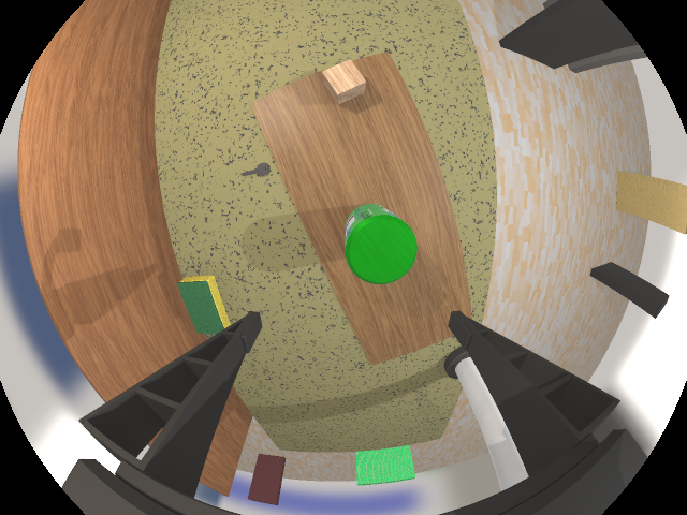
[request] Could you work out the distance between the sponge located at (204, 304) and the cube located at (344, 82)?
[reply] 40.2 cm
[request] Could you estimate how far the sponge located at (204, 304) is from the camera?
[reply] 34.0 cm
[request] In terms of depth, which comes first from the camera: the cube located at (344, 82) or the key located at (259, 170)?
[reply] The cube
